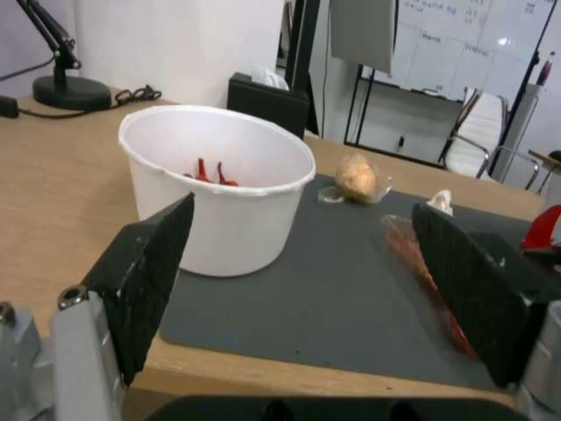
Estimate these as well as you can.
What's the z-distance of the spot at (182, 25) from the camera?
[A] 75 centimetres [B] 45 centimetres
A
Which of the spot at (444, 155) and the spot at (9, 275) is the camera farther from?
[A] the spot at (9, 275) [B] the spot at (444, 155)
B
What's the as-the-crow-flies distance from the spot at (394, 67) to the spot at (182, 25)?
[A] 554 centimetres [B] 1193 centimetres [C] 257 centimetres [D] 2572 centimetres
C
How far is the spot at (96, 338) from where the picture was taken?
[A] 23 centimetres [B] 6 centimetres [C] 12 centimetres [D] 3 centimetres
B
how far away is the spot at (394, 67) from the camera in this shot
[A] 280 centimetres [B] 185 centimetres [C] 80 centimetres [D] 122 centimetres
A
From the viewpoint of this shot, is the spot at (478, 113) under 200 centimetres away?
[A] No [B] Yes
A
